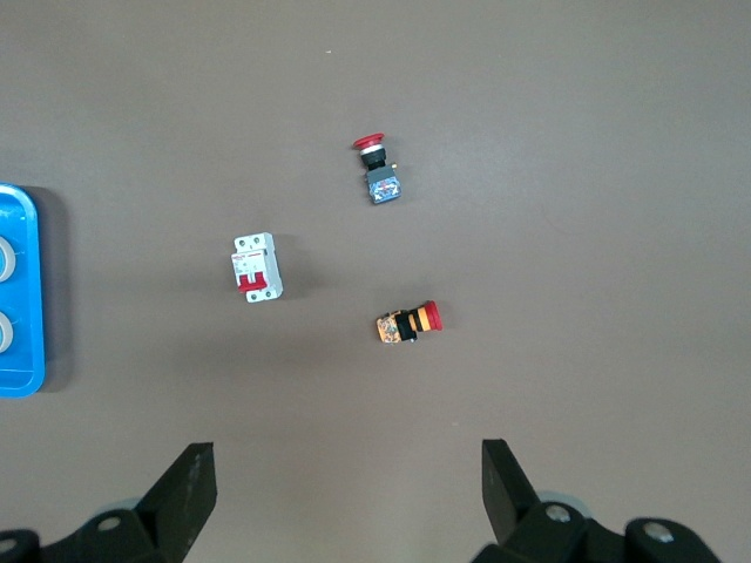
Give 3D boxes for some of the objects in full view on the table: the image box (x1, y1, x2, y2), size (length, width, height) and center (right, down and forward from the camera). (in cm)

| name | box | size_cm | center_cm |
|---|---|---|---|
| white circuit breaker | [231, 232, 283, 303] | [7.6, 4.3, 6.9] | [-13.5, -1.8, 53.6] |

